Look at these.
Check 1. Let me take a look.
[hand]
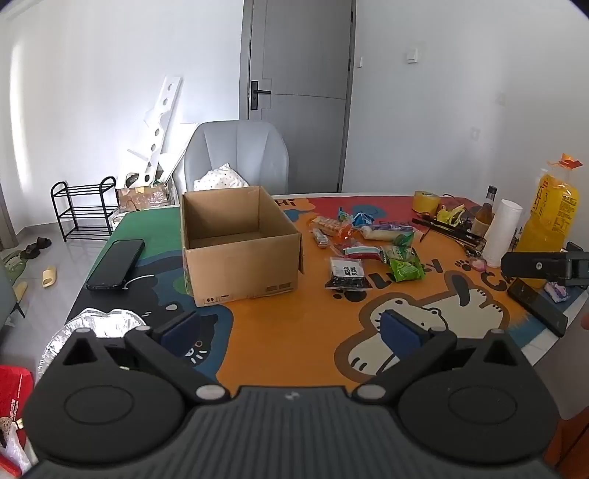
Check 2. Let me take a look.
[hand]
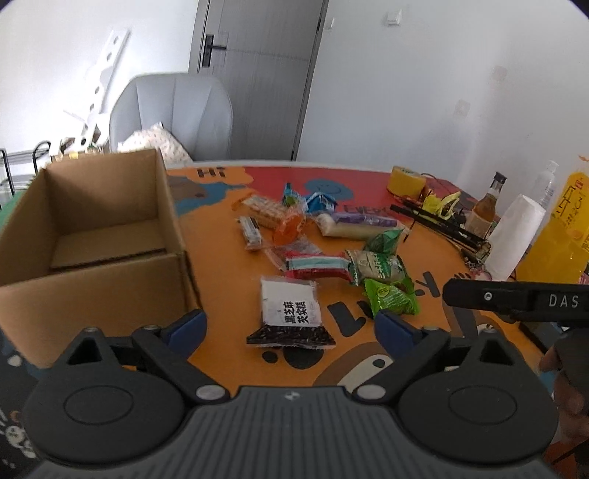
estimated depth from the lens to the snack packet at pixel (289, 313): 22.1 centimetres
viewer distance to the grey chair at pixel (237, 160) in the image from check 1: 123.3 centimetres
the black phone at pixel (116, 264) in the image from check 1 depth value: 42.5 centimetres
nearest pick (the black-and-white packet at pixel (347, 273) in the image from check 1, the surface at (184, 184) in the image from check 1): The black-and-white packet at pixel (347, 273) in the image from check 1
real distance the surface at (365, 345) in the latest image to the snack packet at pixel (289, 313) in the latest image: 8.3 centimetres
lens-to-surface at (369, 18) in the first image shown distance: 141.4 centimetres
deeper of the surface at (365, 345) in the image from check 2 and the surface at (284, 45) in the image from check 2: The surface at (284, 45) in the image from check 2
